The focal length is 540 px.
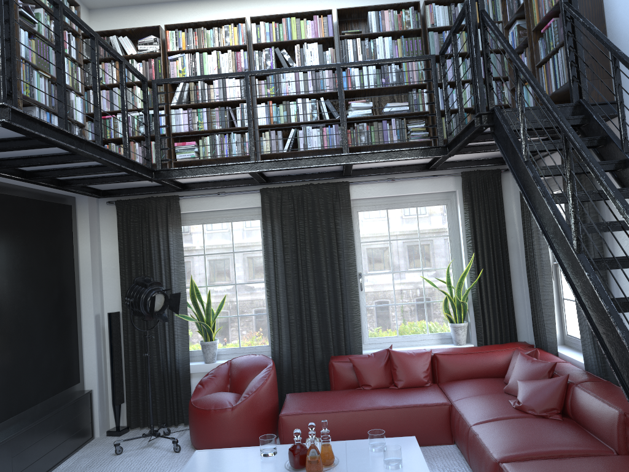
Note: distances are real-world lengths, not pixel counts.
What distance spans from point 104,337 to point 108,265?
2.46ft

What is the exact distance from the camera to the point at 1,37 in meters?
2.73

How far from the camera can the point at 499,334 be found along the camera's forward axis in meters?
5.47

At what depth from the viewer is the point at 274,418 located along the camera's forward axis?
494 centimetres

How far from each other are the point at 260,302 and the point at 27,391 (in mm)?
2308

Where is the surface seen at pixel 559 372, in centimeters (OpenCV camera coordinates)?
(190, 123, 423)

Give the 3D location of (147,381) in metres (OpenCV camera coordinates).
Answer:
(-1.71, 1.71, 5.58)

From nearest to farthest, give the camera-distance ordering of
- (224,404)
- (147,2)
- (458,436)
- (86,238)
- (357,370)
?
(458,436)
(224,404)
(357,370)
(86,238)
(147,2)

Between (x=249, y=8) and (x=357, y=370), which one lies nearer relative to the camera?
(x=357, y=370)

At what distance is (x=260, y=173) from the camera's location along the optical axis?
5.38 metres

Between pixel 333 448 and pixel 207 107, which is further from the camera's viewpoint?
pixel 207 107

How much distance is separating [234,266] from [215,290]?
33 cm

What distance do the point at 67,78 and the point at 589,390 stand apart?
4.81m

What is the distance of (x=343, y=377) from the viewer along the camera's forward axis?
5.22 m

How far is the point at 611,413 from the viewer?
333cm

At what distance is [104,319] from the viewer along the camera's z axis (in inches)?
227

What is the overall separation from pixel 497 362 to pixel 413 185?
193 centimetres

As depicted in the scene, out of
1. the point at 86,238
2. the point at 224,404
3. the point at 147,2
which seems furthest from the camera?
the point at 147,2

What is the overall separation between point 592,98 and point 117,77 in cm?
448

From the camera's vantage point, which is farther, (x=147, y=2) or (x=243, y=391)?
(x=147, y=2)

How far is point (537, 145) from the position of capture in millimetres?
3324

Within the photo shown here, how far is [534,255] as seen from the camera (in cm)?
510

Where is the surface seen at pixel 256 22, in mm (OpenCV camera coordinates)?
(-614, -2028, 5760)
